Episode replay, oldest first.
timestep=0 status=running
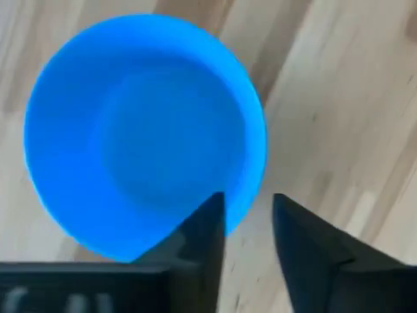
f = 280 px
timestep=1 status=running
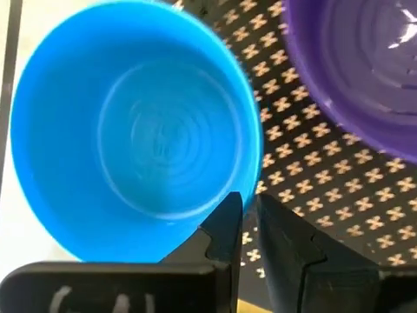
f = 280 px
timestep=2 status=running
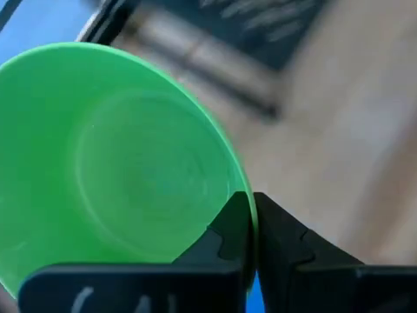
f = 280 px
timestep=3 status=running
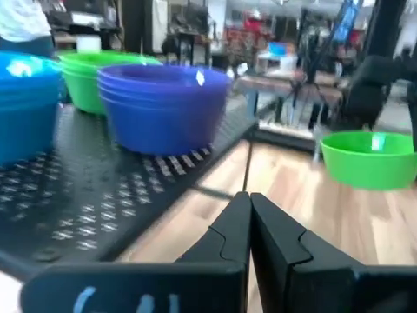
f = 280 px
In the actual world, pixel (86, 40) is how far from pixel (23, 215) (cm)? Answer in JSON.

{"answer_cm": 436.5}

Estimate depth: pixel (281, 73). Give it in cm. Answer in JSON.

{"answer_cm": 175.9}

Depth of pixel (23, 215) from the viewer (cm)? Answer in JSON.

{"answer_cm": 16.9}

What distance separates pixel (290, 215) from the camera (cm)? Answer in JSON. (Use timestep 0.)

{"answer_cm": 8.2}

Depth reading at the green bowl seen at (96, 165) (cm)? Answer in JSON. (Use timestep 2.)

{"answer_cm": 14.4}

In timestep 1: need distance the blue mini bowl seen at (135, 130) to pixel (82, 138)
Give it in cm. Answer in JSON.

{"answer_cm": 3.0}

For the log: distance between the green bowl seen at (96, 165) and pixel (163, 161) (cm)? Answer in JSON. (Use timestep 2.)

{"answer_cm": 3.5}

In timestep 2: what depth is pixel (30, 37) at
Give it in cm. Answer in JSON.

{"answer_cm": 38.3}

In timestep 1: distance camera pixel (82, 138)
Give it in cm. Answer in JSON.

{"answer_cm": 16.7}

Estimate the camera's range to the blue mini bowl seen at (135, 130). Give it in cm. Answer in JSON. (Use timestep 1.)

{"answer_cm": 16.8}

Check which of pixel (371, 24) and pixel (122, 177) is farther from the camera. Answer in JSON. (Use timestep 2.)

{"answer": "pixel (371, 24)"}

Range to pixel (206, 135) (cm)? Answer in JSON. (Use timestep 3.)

{"answer_cm": 26.0}

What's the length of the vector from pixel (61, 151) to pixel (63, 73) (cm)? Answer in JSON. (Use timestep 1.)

{"answer_cm": 4.2}

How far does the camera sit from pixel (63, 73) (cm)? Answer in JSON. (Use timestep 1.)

{"answer_cm": 14.6}

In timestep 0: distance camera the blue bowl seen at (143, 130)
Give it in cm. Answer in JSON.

{"answer_cm": 18.3}

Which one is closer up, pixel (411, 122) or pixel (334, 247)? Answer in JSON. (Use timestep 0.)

{"answer": "pixel (334, 247)"}

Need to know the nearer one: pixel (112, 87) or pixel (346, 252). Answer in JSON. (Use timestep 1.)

{"answer": "pixel (346, 252)"}

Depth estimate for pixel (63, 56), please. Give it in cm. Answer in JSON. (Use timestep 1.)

{"answer_cm": 13.9}

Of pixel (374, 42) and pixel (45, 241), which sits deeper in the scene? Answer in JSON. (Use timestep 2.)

{"answer": "pixel (374, 42)"}

